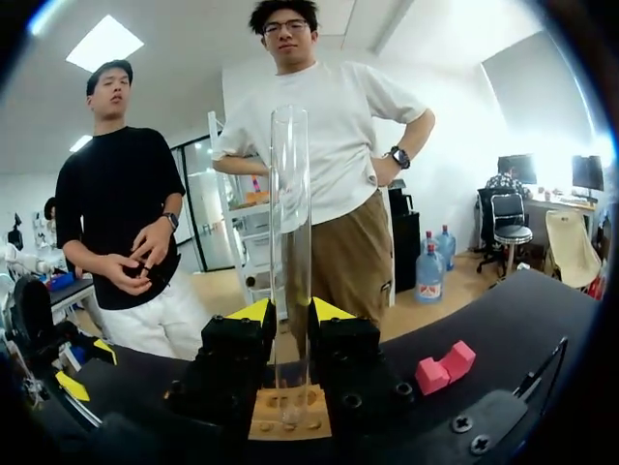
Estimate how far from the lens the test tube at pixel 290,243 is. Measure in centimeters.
9 centimeters
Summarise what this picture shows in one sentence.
A fisheye view shows a gripper around a clear upright tube on a dark table, with two people standing behind it in a bright room.
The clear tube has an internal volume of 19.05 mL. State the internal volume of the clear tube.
The clear tube has an internal volume of 19.05 mL.
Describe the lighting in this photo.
The room is brightly lit, with glare from the ceiling lights and near the right edge.
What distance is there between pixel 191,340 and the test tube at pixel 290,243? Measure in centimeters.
68 centimeters
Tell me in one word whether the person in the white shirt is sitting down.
No
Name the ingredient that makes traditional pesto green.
Fresh basil
